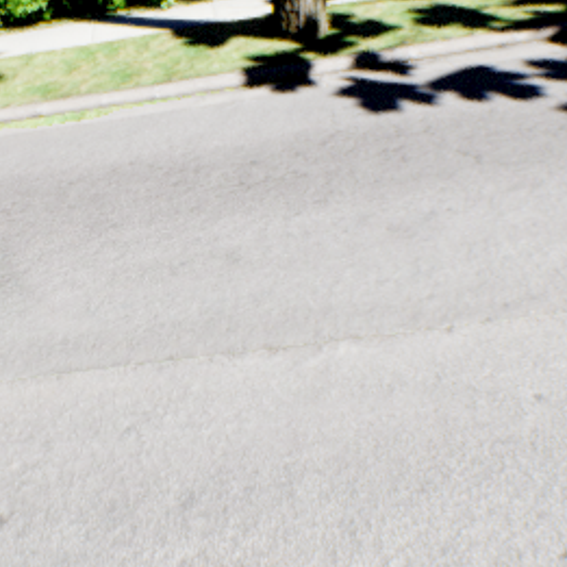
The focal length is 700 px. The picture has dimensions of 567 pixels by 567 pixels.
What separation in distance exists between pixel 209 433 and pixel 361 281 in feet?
5.50

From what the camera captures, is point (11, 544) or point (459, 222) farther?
point (459, 222)

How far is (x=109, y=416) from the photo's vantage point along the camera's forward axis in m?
4.04

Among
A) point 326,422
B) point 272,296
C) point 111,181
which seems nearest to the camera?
point 326,422

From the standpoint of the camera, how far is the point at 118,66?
27.9 feet

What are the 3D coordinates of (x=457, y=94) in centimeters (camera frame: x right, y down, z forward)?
(164, -188, 746)

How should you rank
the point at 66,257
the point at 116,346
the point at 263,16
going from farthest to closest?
the point at 263,16 → the point at 66,257 → the point at 116,346

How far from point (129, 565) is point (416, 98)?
18.4 feet

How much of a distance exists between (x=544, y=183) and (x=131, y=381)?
3.65 meters

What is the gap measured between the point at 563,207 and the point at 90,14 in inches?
322

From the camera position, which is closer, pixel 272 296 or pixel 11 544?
pixel 11 544

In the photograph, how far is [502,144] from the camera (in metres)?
6.55

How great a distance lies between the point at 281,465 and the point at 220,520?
46 cm

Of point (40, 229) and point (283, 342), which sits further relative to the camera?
point (40, 229)

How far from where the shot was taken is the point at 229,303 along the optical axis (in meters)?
4.87

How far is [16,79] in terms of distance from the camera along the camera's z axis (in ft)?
27.6

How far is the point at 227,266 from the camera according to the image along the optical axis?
5.22 metres

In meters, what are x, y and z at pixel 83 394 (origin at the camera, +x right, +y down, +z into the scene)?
(-1.25, 0.70, 4.18)

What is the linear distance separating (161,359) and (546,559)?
2.27 m

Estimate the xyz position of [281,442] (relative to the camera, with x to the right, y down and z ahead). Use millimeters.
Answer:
(-40, 870, 3914)

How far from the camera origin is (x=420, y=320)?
15.5 feet

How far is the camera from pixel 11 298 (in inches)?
195

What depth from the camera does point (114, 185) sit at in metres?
6.28
